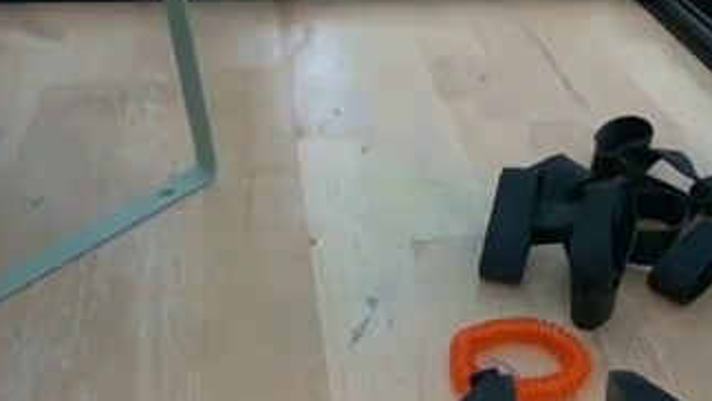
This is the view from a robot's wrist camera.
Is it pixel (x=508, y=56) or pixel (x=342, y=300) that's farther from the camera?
pixel (x=508, y=56)
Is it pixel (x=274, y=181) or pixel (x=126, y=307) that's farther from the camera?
pixel (x=274, y=181)
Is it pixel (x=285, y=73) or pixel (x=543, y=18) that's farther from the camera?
pixel (x=543, y=18)
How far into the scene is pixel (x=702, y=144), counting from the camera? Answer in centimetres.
41.2 centimeters
